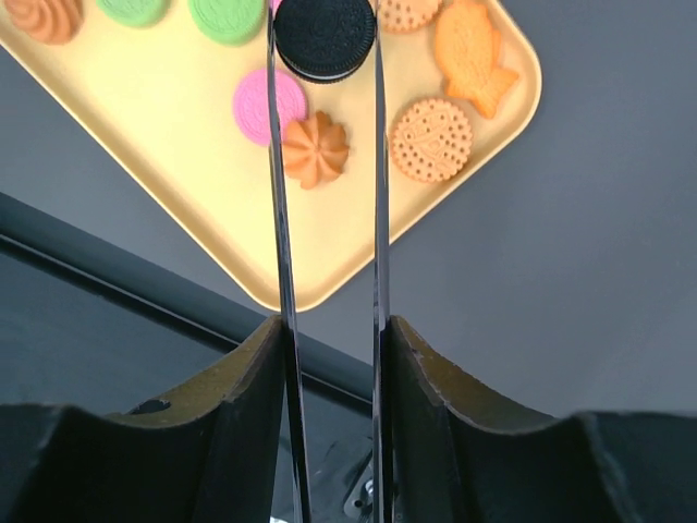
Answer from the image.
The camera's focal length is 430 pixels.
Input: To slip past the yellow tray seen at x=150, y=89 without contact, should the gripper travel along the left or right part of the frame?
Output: Right
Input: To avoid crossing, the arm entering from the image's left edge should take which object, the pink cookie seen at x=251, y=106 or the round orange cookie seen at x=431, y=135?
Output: The pink cookie
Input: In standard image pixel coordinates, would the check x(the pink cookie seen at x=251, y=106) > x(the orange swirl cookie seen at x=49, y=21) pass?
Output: Yes
